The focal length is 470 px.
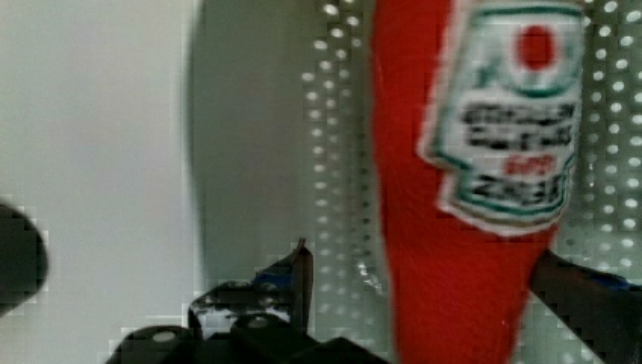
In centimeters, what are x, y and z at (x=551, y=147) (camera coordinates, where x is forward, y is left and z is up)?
(13.3, -6.3, 0.8)

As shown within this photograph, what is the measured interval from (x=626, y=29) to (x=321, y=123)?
4.65 inches

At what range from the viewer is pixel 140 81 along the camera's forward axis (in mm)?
187

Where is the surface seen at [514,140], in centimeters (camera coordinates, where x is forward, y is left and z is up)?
(13.2, -5.2, 1.0)

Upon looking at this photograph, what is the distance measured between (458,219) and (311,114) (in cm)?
7.9

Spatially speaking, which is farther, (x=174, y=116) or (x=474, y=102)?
(x=174, y=116)

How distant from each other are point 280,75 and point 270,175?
0.137 feet

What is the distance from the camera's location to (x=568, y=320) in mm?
150

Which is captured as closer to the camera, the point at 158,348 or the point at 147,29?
the point at 158,348

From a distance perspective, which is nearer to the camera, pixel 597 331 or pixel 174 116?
pixel 597 331

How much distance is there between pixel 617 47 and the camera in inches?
6.79

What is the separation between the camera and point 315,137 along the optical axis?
0.196m

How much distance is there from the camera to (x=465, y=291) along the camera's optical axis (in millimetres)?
151

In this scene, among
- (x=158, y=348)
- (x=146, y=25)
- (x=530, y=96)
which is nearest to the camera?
(x=158, y=348)

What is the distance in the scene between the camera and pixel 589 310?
0.137 metres

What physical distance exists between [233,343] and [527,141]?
94 millimetres

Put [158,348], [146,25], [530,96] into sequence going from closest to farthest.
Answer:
1. [158,348]
2. [530,96]
3. [146,25]

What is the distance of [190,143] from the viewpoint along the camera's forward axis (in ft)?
0.636

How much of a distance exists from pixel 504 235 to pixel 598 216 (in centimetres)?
6.9

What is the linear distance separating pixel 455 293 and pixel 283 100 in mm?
100

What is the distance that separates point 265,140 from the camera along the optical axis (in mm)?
195

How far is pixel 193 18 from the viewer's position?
185 millimetres

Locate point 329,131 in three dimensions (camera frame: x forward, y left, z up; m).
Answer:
(0.195, 0.000, 0.019)
